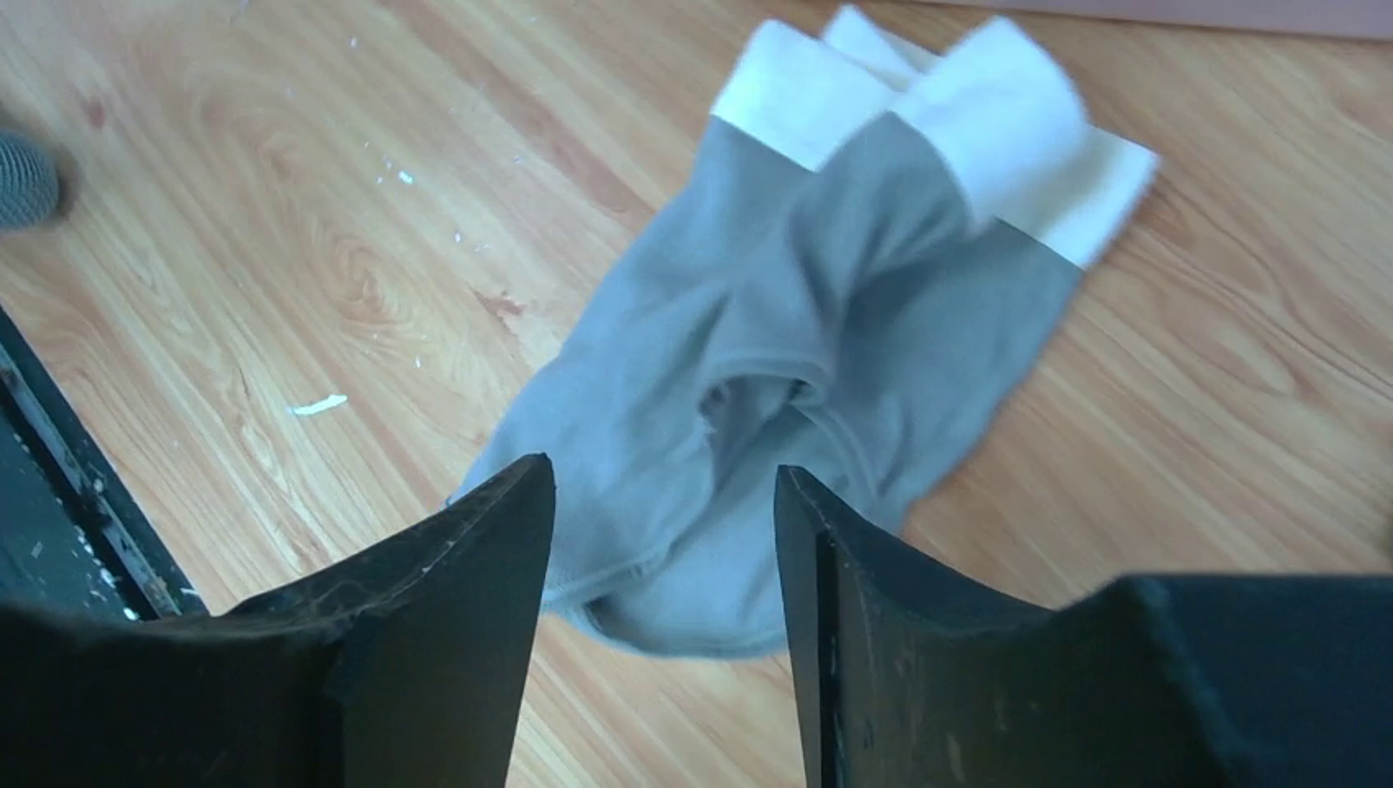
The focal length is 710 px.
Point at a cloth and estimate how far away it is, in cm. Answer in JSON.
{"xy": [882, 307], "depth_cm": 22.7}
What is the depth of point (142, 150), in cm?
34.7
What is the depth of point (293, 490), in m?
0.311
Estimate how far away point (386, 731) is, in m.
0.071
